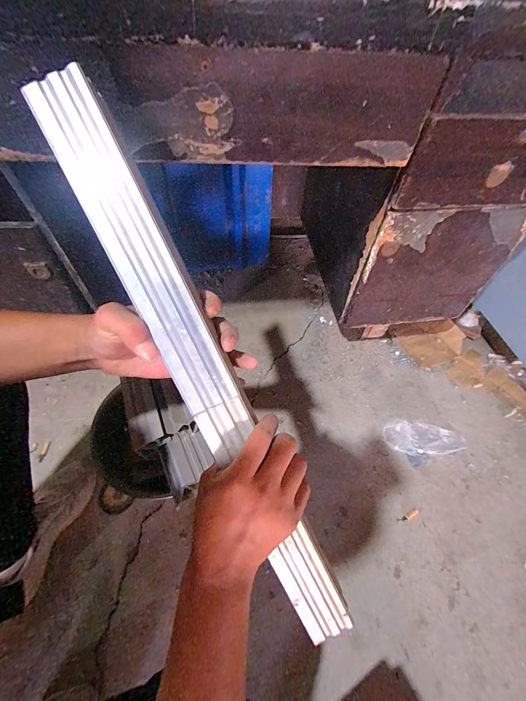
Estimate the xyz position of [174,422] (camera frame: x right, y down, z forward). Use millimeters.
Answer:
(-180, 147, 615)

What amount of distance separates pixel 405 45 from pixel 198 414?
45.7 cm

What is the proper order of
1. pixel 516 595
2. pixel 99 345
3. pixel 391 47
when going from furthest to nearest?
1. pixel 516 595
2. pixel 391 47
3. pixel 99 345

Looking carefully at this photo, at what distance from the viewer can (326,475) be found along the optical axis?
0.770 m

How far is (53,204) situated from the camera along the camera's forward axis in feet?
1.630

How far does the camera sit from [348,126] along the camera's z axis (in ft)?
1.398

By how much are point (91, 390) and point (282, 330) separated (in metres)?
0.624

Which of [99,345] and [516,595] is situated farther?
[516,595]

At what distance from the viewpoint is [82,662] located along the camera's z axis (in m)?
0.546

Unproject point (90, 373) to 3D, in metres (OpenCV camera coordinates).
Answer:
(-0.519, 0.069, 0.911)

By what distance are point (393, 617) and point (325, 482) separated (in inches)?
10.94

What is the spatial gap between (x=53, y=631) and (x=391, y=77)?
1.058 meters

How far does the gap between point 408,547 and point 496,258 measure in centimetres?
69.6

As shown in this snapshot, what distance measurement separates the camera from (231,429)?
291 millimetres

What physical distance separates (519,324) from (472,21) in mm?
855

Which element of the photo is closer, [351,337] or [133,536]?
[133,536]

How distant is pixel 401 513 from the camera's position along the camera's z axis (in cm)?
72.9

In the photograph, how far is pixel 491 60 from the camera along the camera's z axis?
369mm

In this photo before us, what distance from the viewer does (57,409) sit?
2.808 ft

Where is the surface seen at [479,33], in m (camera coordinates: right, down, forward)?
(0.241, -0.353, 0.336)

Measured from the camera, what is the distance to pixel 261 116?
409 millimetres

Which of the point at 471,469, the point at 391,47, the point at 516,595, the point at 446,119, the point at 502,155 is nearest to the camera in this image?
the point at 391,47

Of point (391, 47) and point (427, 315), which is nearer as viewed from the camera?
point (391, 47)
